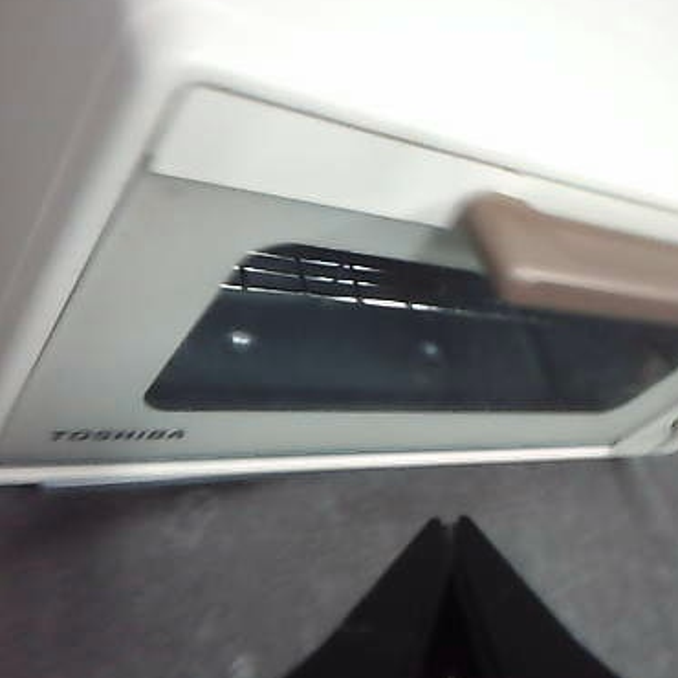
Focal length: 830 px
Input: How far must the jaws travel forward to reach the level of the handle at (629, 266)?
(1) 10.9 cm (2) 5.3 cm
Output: (1) 10.9 cm
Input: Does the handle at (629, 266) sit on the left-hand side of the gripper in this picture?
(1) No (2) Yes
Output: (1) No
